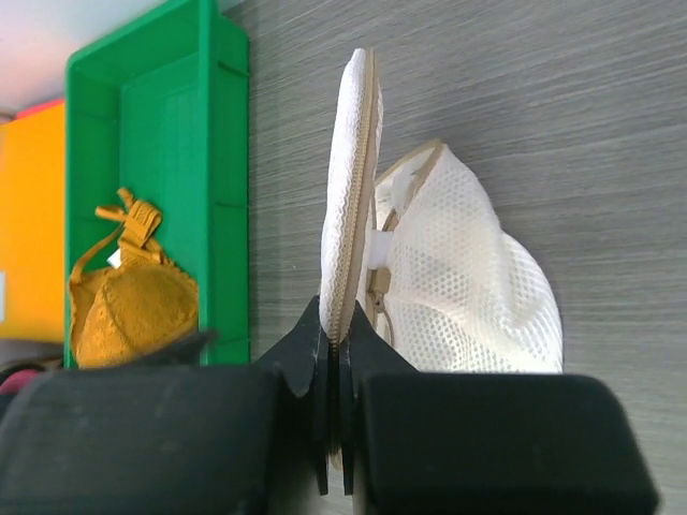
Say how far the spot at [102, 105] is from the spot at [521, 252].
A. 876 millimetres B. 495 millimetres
B. 495 millimetres
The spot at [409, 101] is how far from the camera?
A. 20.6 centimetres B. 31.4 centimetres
B. 31.4 centimetres
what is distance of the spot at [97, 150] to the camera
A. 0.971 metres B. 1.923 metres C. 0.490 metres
C. 0.490 metres
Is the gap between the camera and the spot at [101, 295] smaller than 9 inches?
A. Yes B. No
B. No
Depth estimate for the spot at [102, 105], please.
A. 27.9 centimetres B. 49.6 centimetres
B. 49.6 centimetres
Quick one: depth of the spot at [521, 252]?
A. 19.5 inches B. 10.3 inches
B. 10.3 inches
